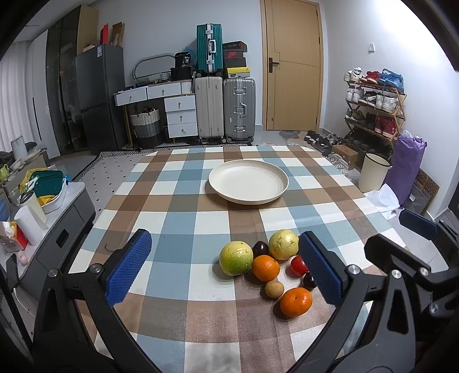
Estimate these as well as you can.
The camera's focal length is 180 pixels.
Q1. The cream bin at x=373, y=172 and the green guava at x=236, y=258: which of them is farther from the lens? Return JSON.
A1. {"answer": "cream bin"}

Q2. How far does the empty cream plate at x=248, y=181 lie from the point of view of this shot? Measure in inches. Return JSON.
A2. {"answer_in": 19.5}

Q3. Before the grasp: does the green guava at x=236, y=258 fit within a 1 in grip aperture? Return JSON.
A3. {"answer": false}

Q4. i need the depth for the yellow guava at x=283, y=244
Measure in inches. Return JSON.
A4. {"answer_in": 9.9}

